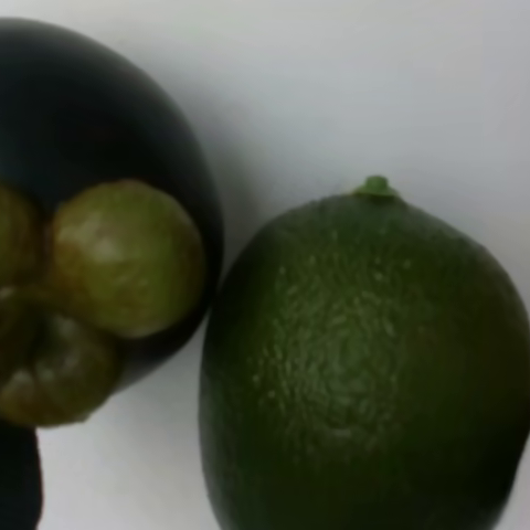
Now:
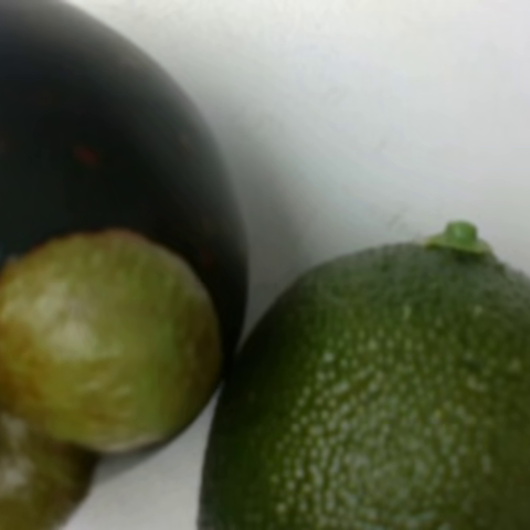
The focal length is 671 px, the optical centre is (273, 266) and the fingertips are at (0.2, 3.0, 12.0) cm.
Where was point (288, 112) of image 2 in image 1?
[249, 102]
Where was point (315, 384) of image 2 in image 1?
[274, 291]
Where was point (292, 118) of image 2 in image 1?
[252, 107]
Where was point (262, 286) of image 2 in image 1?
[234, 240]
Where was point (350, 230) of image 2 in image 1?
[300, 196]
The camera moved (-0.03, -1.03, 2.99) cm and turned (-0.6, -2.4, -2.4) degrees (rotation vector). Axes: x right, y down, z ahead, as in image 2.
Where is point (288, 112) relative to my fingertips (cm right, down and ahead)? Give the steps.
In image 1: (249, 102)
Lens distortion: small, but there's too little parallax to triangulate reliably
Depth by eye ≈ 11.1 cm
Right of the camera = (x - centre x) · depth / focal length = (288 - 273) · 11.1 / 671 = 0.2 cm
Down from the camera = (y - centre y) · depth / focal length = (112 - 266) · 11.1 / 671 = -2.5 cm
From the fingertips = (right, down, depth) - fingertips = (0.2, -2.5, 11.1) - (0.2, 3.0, 12.0) = (0.0, -5.5, -0.9) cm
If I closed now, would that point be between the fingertips? no
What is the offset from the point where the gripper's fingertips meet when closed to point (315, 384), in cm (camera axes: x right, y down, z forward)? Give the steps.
In image 1: (274, 291)
Lens distortion: small
With the camera's turn undone = (274, 291) rotated by (0.6, 2.4, 2.4) degrees = (301, 285)
Parallax in y = 285 - 384 = -99 px
Pixels from centre = 285 - 266 = 19 px
Depth = (focal length · move down - pixels from centre · move ahead) / parallax = (671 · (-1.03) - 19 · 2.99) / (-99) = (-691.13 - 56.81) / (-99) = -747.94 / (-99) = 7.6 cm
Right of the camera = (x - centre x) · depth / focal length = (315 - 273) · 7.6 / 671 = 0.5 cm
Down from the camera = (y - centre y) · depth / focal length = (384 - 266) · 7.6 / 671 = 1.3 cm
From the fingertips = (right, down, depth) - fingertips = (0.5, 1.3, 7.6) - (0.2, 3.0, 12.0) = (0.3, -1.7, -4.4) cm
If I closed now, would that point be between the fingertips? no
